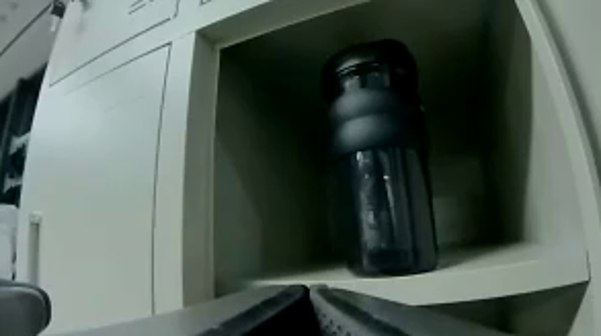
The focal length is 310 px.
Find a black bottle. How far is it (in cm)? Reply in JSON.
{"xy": [372, 82], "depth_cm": 25.5}
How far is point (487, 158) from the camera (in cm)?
44.5
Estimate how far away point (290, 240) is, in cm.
30.9
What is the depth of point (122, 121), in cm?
27.0
